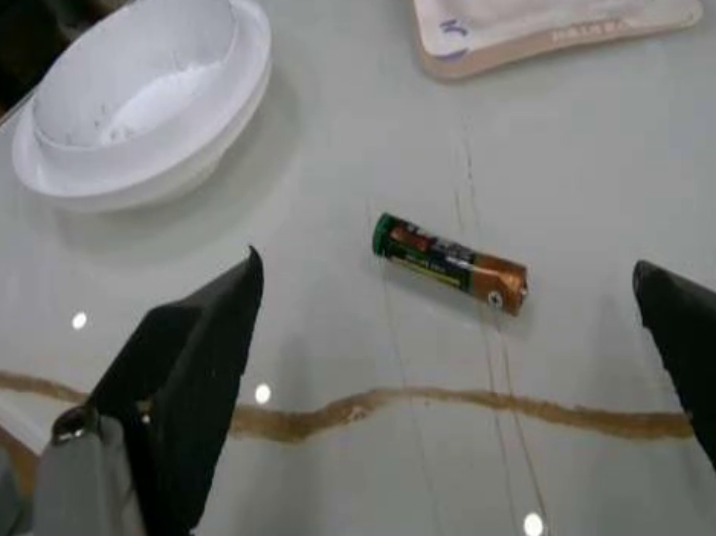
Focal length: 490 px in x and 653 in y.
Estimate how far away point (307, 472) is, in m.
0.114
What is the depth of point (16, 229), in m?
0.172
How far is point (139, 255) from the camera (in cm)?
15.7
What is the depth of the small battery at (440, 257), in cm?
12.5
